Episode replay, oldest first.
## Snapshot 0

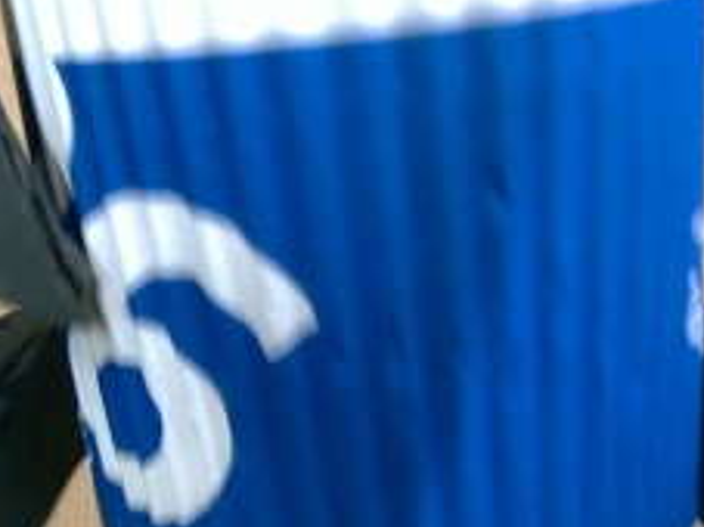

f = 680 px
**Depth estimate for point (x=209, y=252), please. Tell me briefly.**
Measured from the camera, point (x=209, y=252) is 5 cm away.

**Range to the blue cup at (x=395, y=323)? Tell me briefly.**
The blue cup at (x=395, y=323) has a depth from the camera of 5 cm.

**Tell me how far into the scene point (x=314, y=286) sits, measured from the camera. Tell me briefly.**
In camera coordinates, point (x=314, y=286) has a depth of 5 cm.

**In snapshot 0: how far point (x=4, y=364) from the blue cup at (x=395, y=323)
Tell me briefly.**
The vector from point (x=4, y=364) to the blue cup at (x=395, y=323) has a length of 5 cm.

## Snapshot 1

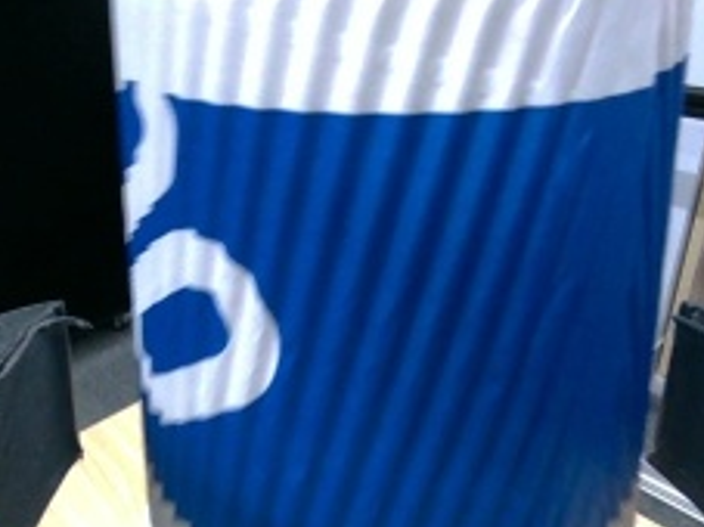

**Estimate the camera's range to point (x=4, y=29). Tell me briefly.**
The distance from the camera to point (x=4, y=29) is 108 cm.

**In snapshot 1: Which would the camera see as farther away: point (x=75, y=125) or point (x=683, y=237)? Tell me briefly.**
Depth comparison of point (x=75, y=125) and point (x=683, y=237): the farther is point (x=683, y=237).

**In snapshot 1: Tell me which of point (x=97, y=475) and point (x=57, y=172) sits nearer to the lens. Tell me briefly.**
Of point (x=97, y=475) and point (x=57, y=172), the one in front from the camera's view is point (x=97, y=475).

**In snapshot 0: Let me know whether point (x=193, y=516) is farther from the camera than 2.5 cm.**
Yep.

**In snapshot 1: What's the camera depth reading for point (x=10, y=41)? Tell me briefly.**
The depth of point (x=10, y=41) is 110 cm.

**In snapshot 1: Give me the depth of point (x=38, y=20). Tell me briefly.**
Looking through the camera, point (x=38, y=20) is about 112 cm away.

